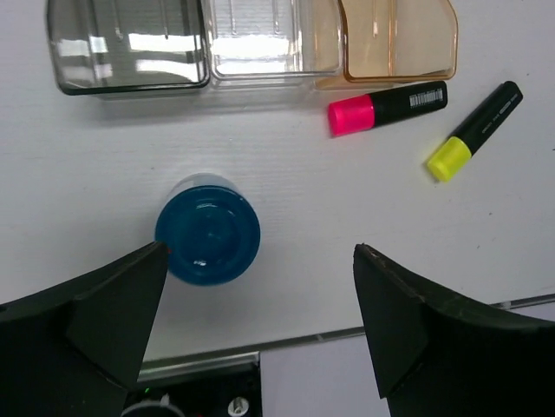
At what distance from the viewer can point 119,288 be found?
4.14 inches

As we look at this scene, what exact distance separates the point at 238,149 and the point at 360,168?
4.20 inches

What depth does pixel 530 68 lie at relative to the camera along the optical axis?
1.014 feet

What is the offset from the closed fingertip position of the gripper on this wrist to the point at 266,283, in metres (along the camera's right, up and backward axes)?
(0.002, -0.046, -0.151)

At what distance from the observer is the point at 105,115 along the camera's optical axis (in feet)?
0.801

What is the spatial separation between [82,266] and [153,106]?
0.135 meters

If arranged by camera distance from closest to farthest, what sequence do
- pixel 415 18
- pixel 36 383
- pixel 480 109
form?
pixel 36 383
pixel 415 18
pixel 480 109

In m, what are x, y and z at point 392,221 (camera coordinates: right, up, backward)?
(0.112, -0.009, -0.314)

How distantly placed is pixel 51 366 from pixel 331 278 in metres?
0.263

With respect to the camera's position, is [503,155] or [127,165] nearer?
[127,165]

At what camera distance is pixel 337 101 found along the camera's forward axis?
27.8cm

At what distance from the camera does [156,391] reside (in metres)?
0.290

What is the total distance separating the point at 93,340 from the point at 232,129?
7.94 inches

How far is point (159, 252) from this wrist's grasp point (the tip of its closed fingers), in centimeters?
4.2

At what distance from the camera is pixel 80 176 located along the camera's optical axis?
0.249 meters

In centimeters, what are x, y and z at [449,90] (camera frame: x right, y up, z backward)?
(15.8, 10.7, -29.7)

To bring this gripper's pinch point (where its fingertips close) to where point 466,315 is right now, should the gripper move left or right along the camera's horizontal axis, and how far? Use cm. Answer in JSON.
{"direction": "right", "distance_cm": 4.6}

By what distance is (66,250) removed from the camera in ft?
0.849

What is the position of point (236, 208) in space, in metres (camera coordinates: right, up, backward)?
(-0.021, 0.002, -0.206)

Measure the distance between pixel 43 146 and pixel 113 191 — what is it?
2.17 inches

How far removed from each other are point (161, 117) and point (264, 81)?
0.273ft

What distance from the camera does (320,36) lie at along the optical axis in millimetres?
263

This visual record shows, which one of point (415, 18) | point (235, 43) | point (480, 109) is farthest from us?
point (480, 109)

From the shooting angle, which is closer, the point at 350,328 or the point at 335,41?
the point at 335,41

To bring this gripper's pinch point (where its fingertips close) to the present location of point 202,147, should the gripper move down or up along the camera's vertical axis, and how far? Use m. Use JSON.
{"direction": "up", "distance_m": 0.067}

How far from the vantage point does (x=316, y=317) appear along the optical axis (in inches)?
12.58

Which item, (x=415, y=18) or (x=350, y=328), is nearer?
(x=415, y=18)
